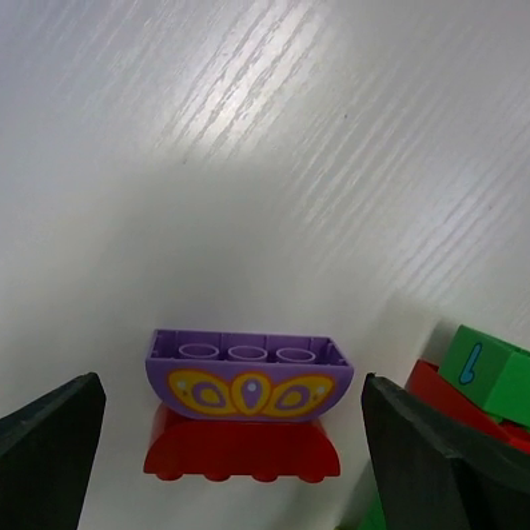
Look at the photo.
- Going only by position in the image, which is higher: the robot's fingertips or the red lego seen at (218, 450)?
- The robot's fingertips.
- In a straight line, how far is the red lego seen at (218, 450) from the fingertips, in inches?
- About 1 in.
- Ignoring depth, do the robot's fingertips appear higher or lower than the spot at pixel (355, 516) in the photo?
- Higher.
